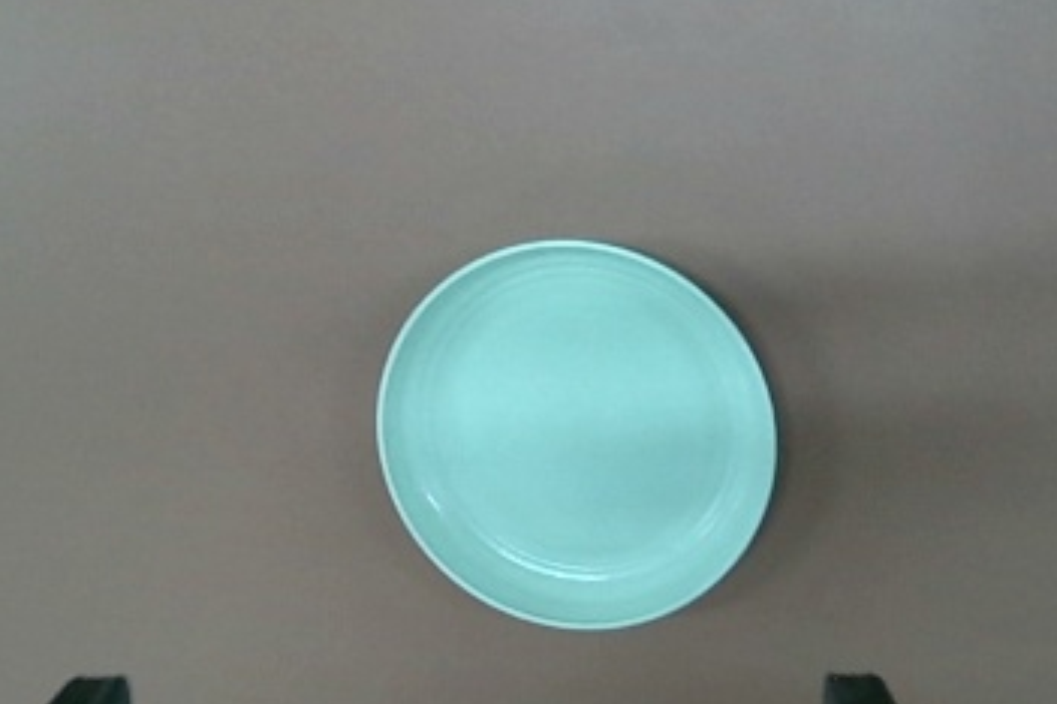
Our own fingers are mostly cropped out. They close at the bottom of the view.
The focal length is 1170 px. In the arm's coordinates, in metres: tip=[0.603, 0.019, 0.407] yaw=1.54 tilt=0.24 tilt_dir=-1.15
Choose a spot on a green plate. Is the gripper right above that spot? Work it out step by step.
Green plate: pixel (576, 437)
Going straight down, the gripper lands at: (720, 224)
Gap right in the image ≈ -0.071 m
Gap up in the image ≈ -0.108 m
Image right, in the arm's axes = (cos(yaw), sin(yaw)) = (cos(1.54), sin(1.54)) = (0.031, 1.000)
Image up, in the arm's axes = (-sin(yaw), cos(yaw)) = (-1.000, 0.031)
Move = gap right · image right + gap up · image up = -0.071 · (0.031, 1.000) + (-0.108) · (-1.000, 0.031) = (0.106, -0.074) m
Goal = tip + move = (0.603, 0.019) + (0.106, -0.074) = (0.709, -0.055) m
Length of the move = √(0.106² + (-0.074)²) = 0.129 m
Lined up (within 0.02 m)? 0.129 ≥ 0.02, so no
